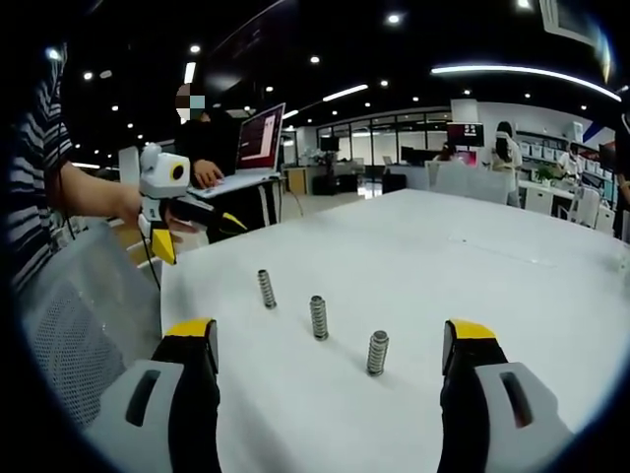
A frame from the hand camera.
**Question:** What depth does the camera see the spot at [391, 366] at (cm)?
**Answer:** 17.0 centimeters

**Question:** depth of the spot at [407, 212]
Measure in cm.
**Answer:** 68.9 centimeters

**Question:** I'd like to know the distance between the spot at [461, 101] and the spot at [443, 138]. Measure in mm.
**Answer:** 1212 millimeters

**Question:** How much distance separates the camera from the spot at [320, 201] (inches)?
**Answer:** 183.2 inches

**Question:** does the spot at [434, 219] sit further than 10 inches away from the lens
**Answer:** yep

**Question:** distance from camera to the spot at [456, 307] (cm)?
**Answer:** 23.1 centimeters

